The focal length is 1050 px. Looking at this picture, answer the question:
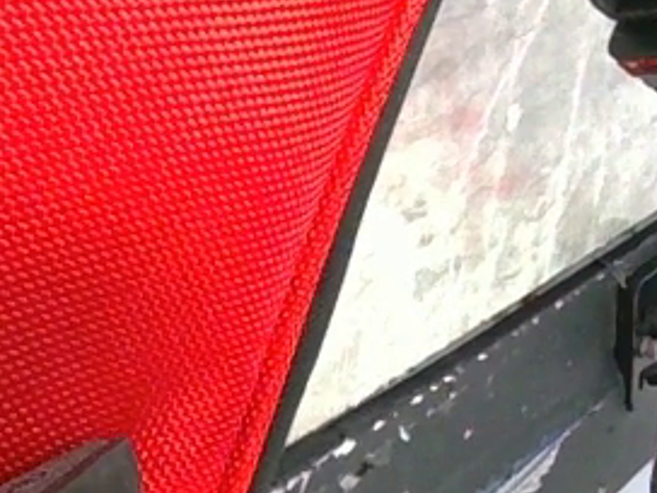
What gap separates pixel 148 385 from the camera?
0.475ft

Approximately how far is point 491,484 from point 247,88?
30.1 cm

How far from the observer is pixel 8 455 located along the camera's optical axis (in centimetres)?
13.2

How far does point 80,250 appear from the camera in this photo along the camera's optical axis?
0.133 meters

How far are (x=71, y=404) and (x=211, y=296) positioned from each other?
0.98 inches

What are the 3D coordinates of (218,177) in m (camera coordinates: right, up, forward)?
(-0.015, 0.009, 0.146)

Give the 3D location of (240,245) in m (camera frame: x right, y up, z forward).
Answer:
(-0.012, 0.000, 0.151)

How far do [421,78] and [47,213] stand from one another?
22.8 centimetres

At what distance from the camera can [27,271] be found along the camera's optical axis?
0.128 meters

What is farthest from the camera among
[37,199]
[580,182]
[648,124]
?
[648,124]

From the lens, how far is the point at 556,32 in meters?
0.406

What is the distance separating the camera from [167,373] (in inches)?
5.77

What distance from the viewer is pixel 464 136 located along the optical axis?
1.201 feet

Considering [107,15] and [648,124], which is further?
[648,124]

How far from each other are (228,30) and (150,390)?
50 mm

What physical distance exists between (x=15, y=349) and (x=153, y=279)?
20 mm

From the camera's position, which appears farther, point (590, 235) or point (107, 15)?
point (590, 235)

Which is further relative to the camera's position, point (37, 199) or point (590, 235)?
point (590, 235)

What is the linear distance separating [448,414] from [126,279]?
261 mm

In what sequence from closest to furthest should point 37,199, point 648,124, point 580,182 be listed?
point 37,199, point 580,182, point 648,124

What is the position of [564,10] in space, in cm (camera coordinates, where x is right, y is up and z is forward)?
(9.2, 9.1, 40.8)

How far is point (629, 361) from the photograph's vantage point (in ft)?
1.595

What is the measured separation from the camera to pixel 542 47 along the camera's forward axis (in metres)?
0.399
